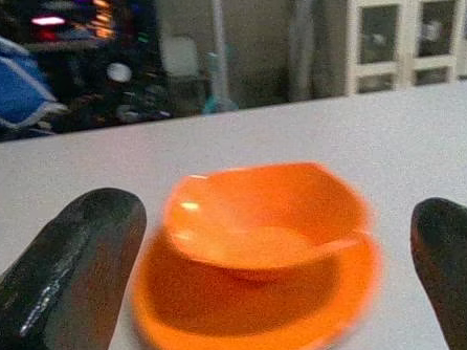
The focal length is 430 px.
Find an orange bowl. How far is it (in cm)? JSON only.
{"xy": [263, 220], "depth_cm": 42.9}
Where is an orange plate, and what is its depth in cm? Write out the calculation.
Pixel: (228, 332)
Edge pixels: (132, 302), (366, 304)
Span in pixels = √((366 − 132)² + (304 − 302)²) = 234 px
Actual span ≈ 17.6 cm
Distance from the camera = focal length × actual span / span in pixels = 430 × 17.6 / 234 = 32.3 cm
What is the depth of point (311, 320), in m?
0.308
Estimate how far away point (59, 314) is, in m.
0.062
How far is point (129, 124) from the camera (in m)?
1.097
